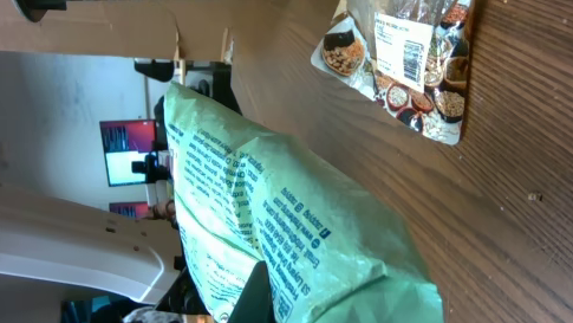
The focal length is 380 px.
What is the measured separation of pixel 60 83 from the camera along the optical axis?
5045 millimetres

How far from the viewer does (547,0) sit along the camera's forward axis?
0.161 meters

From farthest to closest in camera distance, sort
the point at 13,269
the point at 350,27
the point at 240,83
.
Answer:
the point at 240,83
the point at 13,269
the point at 350,27

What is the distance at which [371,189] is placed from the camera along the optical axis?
0.325 m

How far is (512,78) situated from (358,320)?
16.9 centimetres

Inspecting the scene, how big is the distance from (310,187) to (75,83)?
5.802 metres

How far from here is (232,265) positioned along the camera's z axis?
115 mm

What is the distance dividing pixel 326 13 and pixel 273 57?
199mm

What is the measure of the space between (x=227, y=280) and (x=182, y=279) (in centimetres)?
29.1

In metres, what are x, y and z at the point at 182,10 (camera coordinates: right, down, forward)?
(-0.231, -0.339, 0.857)

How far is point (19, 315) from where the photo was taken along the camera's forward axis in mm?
4947

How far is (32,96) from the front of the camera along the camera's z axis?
495.0 cm

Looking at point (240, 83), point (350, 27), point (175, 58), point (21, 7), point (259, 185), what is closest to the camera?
point (259, 185)

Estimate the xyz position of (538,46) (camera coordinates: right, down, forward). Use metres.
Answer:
(0.118, -0.054, 0.168)

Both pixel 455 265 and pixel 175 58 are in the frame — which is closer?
pixel 455 265

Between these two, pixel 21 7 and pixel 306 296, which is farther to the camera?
pixel 21 7

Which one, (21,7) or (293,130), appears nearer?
(21,7)

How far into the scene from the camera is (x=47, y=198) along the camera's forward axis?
13.67 inches

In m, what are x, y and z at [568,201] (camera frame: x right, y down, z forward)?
(0.125, 0.018, 0.160)

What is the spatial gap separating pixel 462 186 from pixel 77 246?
0.312m

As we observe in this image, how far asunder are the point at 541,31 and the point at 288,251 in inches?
6.49

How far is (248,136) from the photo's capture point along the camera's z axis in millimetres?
117

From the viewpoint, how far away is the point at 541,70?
0.167m
